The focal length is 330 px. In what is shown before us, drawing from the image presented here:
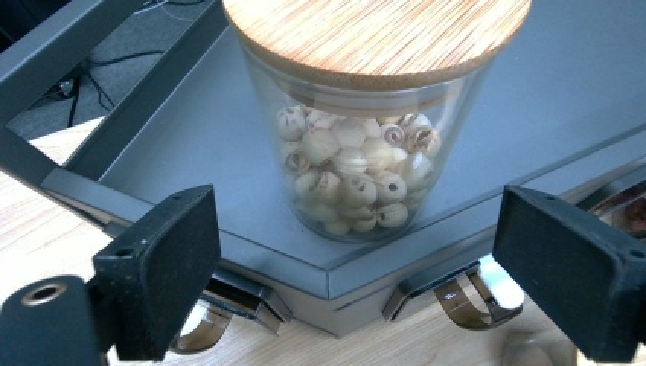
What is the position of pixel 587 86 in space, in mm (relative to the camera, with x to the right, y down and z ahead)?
(137, -50, 170)

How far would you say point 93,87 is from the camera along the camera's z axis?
1.438 meters

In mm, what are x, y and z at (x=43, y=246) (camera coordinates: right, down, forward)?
(-237, 53, 277)

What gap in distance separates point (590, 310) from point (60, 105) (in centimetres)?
179.9

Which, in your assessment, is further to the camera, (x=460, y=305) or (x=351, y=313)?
(x=460, y=305)

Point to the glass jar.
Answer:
(358,153)

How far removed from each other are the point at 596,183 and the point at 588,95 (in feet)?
0.192

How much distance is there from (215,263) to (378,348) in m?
0.172

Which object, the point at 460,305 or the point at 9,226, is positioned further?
the point at 9,226

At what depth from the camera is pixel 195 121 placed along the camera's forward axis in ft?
0.567

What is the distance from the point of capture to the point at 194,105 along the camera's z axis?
17.8cm

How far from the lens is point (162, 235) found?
0.222 feet

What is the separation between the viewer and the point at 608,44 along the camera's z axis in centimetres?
18.4

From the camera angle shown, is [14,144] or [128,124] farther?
[128,124]

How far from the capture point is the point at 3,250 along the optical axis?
27.8 centimetres

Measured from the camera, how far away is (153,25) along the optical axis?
1.639 m

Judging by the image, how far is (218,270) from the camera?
13.3cm

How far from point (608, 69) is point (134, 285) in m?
0.233
